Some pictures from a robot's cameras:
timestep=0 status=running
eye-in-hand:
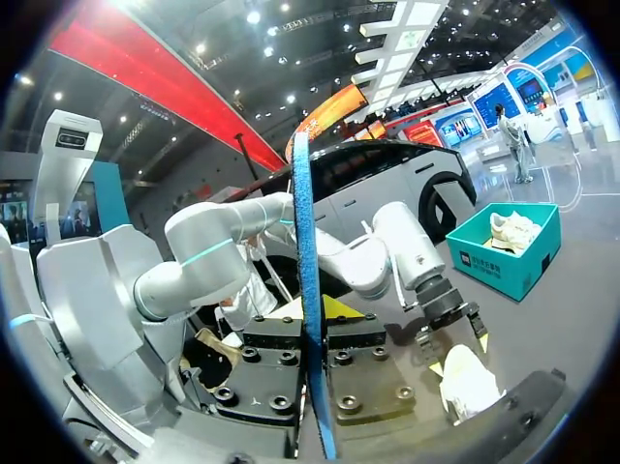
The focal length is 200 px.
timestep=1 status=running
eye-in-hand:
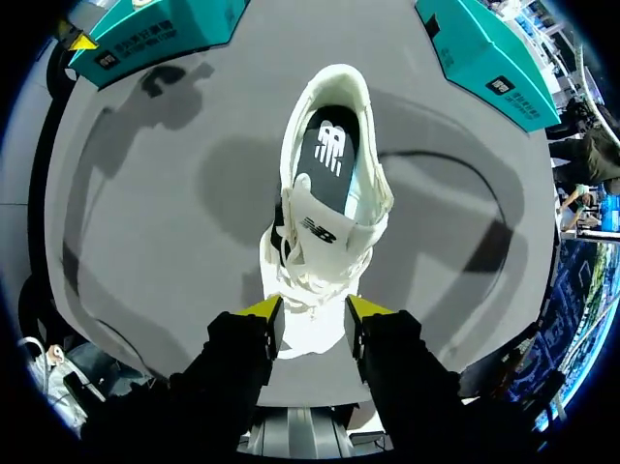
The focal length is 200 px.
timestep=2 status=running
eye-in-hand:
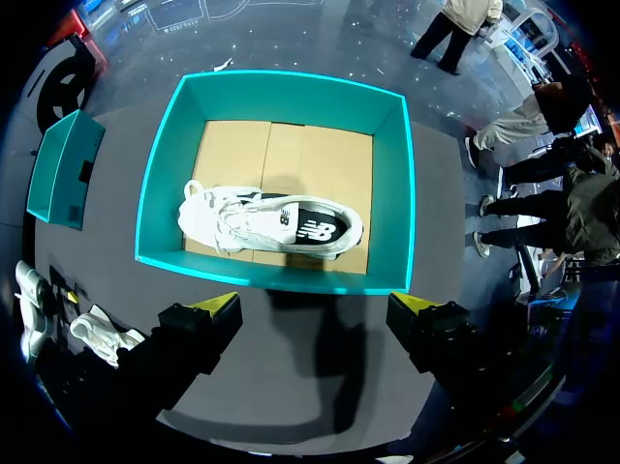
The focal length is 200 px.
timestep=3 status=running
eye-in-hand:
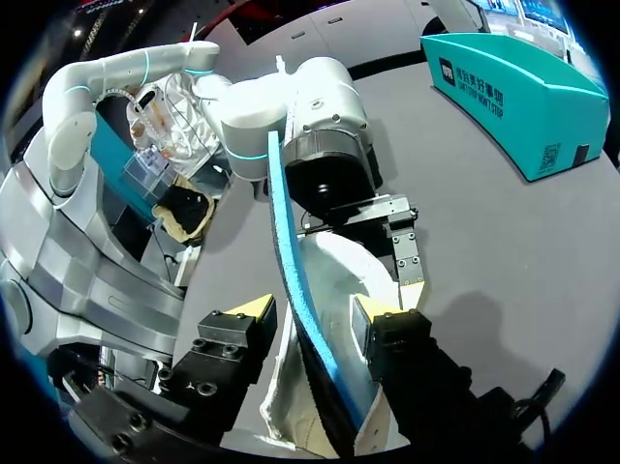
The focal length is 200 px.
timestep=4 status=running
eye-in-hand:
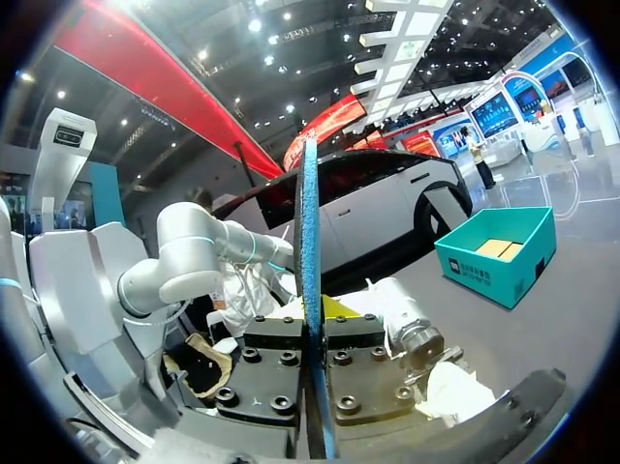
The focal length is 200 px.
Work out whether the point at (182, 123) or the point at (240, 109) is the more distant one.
point at (240, 109)
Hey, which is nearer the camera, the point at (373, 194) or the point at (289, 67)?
point at (373, 194)
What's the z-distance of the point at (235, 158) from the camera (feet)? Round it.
18
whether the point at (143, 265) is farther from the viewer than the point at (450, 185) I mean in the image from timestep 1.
no
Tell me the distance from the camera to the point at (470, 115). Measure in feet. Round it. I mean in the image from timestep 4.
18
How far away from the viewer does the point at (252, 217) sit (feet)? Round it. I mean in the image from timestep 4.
9
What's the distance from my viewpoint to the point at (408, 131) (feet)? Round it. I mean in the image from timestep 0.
20
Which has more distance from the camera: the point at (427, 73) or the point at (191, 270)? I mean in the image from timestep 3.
point at (191, 270)
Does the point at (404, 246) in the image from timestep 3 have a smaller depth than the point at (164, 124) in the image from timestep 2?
yes
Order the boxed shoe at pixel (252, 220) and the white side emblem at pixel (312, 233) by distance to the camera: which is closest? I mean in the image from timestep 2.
boxed shoe
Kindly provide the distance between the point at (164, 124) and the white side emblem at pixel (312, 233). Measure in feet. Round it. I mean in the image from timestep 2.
1
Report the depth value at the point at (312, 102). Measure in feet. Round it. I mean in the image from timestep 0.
21
